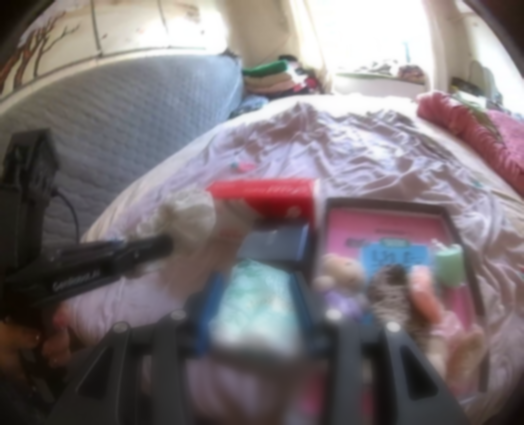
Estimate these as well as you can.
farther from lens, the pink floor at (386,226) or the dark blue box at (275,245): the pink floor
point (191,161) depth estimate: 0.612 meters
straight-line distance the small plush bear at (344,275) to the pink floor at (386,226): 0.149 meters
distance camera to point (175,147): 0.839 meters
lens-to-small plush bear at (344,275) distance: 0.182 meters
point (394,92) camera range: 1.853 meters
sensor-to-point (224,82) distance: 1.219 meters
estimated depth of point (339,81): 2.075 meters
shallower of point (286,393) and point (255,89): point (286,393)
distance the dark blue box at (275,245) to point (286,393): 0.158 meters
